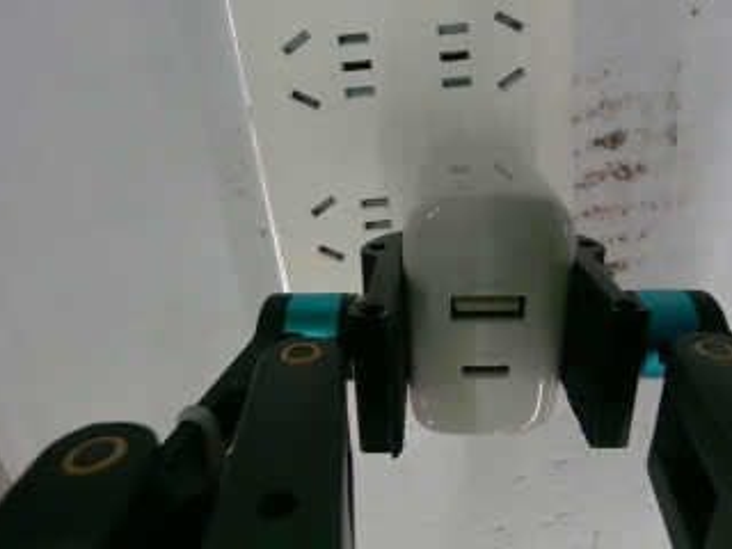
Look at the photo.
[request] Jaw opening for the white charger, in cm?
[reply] The breadth of the white charger is about 3.1 centimeters.
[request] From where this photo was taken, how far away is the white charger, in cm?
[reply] In camera coordinates, the white charger has a depth of 9.0 centimeters.
